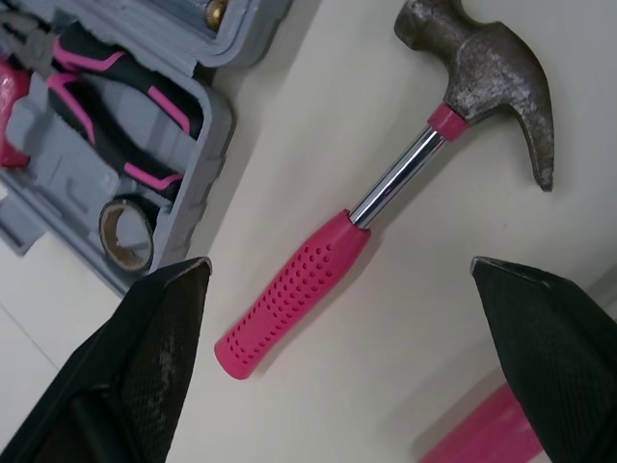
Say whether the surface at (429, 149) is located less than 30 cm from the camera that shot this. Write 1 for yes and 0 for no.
1
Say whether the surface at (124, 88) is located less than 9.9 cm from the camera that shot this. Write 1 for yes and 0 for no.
0
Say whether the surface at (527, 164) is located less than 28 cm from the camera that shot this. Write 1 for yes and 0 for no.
1
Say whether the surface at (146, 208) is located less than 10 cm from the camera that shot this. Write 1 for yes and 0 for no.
0
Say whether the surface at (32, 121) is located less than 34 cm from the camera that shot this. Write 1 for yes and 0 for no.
1
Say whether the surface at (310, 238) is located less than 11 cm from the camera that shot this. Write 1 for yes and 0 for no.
0
